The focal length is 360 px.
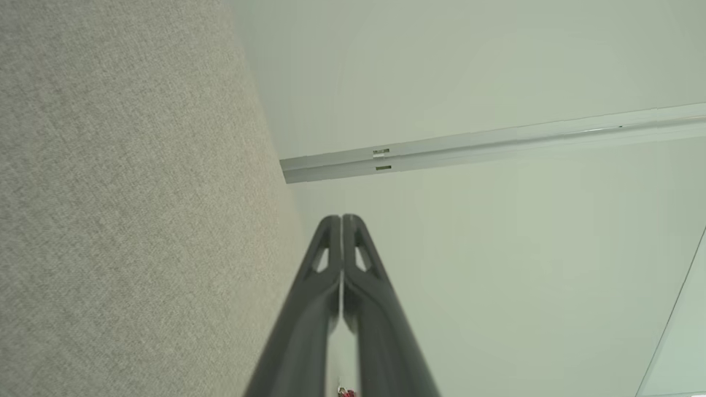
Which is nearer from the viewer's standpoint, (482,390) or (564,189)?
(564,189)

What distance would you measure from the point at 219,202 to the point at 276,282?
0.13 m

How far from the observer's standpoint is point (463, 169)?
2.521 ft

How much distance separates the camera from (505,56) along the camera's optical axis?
639 mm

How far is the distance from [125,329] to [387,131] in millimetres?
621

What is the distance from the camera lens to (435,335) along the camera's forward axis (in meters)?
1.05

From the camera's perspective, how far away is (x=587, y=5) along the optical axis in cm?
58.9

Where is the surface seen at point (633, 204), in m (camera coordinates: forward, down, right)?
(0.769, 0.013, 0.591)

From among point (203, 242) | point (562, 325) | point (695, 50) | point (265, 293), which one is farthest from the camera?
point (562, 325)

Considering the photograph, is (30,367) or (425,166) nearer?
(30,367)

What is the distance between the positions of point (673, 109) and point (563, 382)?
0.84 m

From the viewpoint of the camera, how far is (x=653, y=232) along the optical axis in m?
0.80

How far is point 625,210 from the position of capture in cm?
77.8

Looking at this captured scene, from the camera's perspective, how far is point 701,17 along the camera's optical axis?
1.919ft

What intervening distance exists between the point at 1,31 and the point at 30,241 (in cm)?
8.1

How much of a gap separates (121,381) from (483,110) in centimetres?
69.5

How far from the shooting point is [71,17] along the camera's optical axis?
15.5cm

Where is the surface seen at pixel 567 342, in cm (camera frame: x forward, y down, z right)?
(100.0, 40.1, 59.6)

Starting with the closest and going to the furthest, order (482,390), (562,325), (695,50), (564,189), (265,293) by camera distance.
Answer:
(265,293) < (695,50) < (564,189) < (562,325) < (482,390)

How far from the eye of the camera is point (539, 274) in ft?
2.93

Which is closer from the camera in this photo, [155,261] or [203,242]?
[155,261]

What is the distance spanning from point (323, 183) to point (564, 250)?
1.902 feet

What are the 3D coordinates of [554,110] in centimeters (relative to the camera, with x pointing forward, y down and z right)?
(68.9, -16.5, 37.8)
